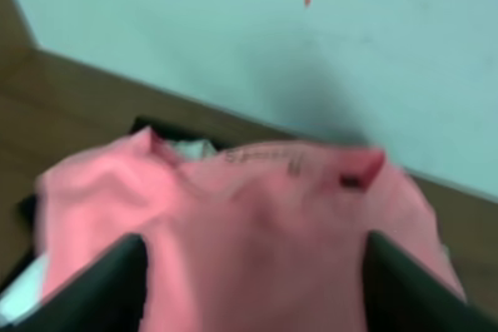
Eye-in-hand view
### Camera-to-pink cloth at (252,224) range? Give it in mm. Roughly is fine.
approximately 256 mm

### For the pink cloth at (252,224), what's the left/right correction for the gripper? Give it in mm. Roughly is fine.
4 mm to the right

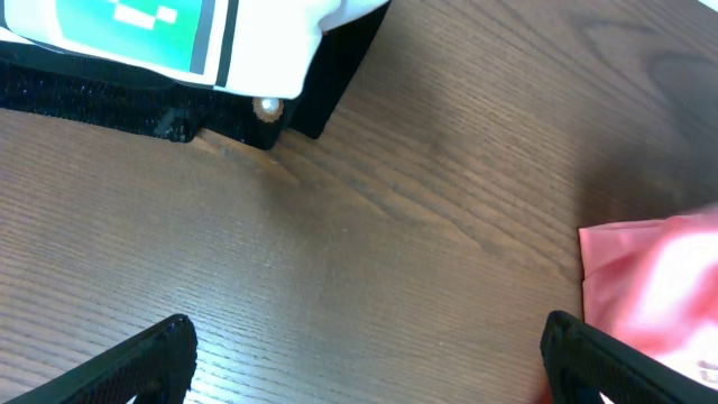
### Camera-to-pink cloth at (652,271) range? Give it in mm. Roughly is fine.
approximately 296 mm

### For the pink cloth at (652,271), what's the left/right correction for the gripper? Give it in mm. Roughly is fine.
238 mm to the right

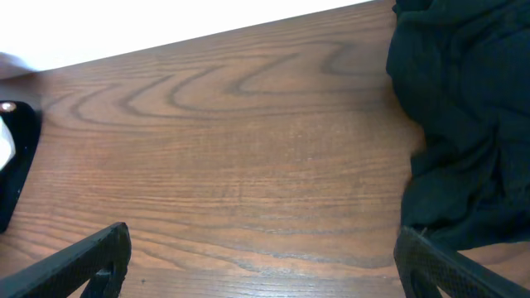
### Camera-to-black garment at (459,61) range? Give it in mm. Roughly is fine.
approximately 275 mm

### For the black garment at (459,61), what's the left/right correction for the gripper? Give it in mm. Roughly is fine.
202 mm to the right

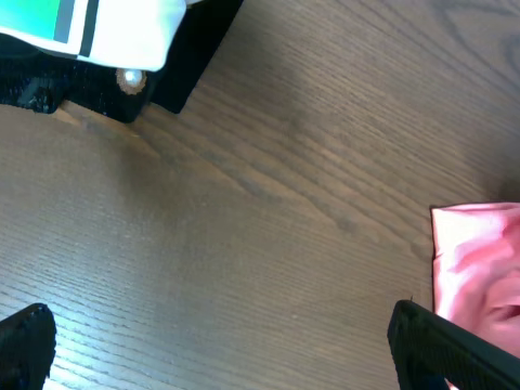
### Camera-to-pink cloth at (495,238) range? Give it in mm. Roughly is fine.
approximately 335 mm

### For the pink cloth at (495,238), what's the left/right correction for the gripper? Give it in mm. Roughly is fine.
270 mm to the right

